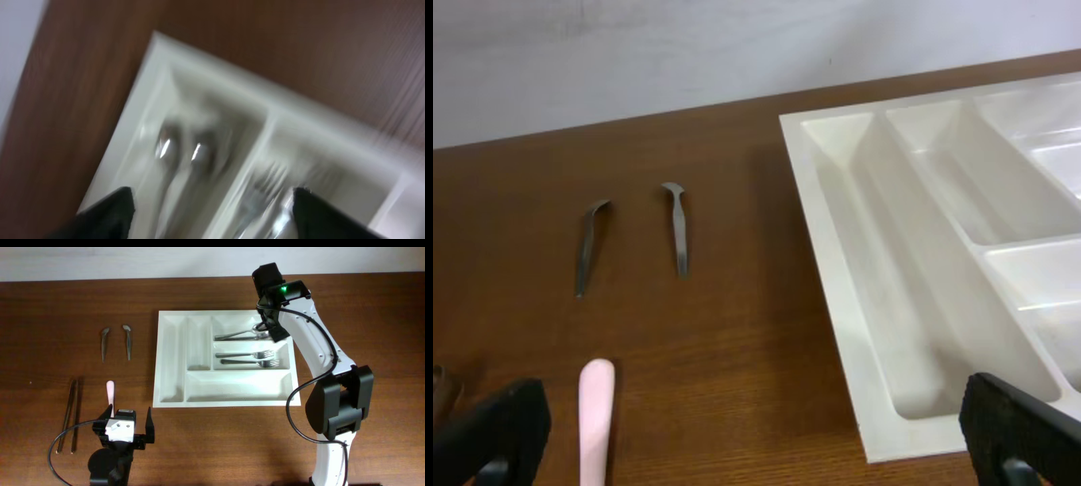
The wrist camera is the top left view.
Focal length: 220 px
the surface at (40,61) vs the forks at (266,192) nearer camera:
forks at (266,192)
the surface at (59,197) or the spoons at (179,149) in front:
spoons at (179,149)
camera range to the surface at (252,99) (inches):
7
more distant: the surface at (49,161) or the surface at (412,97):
surface at (49,161)
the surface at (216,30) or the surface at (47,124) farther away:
surface at (47,124)
